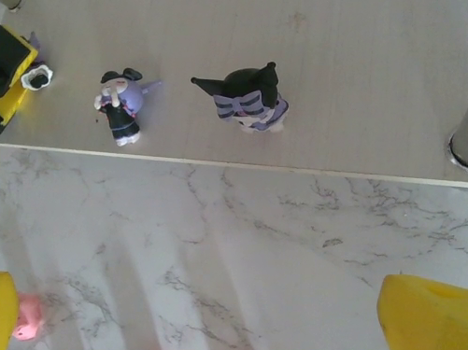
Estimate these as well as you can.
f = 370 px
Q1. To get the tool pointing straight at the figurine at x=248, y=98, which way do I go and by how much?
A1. right by 2.8 centimetres / up by 1.1 centimetres

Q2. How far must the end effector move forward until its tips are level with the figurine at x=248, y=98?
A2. 13.3 centimetres

